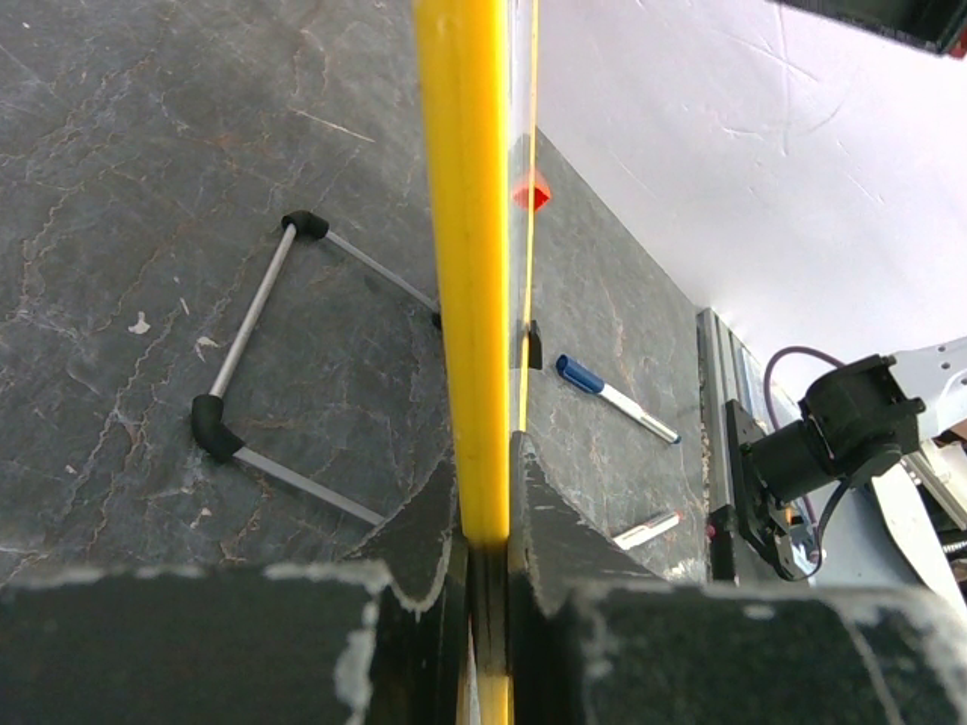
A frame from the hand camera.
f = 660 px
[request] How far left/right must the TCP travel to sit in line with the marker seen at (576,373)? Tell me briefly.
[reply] 0.057 metres right to line up with the marker seen at (576,373).
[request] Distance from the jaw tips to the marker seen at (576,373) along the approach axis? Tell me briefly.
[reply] Something like 0.210 metres.
